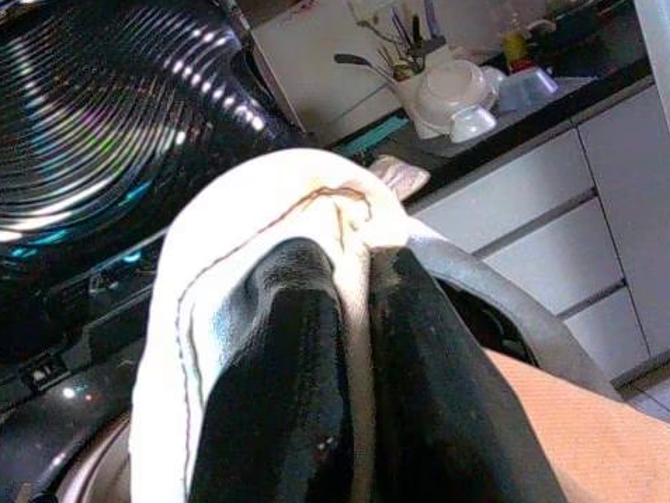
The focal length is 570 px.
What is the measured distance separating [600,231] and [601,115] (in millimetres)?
246

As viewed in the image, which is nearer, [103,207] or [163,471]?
[163,471]

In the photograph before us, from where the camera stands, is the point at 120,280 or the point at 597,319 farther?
the point at 597,319

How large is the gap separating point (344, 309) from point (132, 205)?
24.09 inches

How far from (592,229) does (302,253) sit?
1.270m

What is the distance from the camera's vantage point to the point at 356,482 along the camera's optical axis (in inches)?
2.65

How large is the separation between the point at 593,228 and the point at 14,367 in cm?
110.1

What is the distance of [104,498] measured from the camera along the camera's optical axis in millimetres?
690

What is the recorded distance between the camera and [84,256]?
0.646 metres

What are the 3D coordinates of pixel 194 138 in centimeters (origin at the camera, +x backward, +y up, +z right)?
(-63.9, 13.0, -16.3)

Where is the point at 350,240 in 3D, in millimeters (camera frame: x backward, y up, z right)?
(-95, 2, 2)

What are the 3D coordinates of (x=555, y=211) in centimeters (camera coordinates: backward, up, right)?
(-119.7, 8.4, 44.9)

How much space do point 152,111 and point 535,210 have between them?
834 millimetres

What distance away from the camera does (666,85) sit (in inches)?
10.99

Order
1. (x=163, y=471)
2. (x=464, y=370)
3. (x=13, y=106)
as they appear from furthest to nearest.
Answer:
(x=13, y=106) > (x=163, y=471) > (x=464, y=370)

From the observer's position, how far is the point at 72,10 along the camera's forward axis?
62.1cm

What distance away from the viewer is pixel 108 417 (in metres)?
0.726

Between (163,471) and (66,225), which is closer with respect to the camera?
(163,471)

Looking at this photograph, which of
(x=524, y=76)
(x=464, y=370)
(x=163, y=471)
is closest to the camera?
(x=464, y=370)

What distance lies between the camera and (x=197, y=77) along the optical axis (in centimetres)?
63.2

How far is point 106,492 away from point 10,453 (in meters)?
0.126

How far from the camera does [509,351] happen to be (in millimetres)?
410

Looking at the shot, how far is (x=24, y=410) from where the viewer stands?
67.0 cm
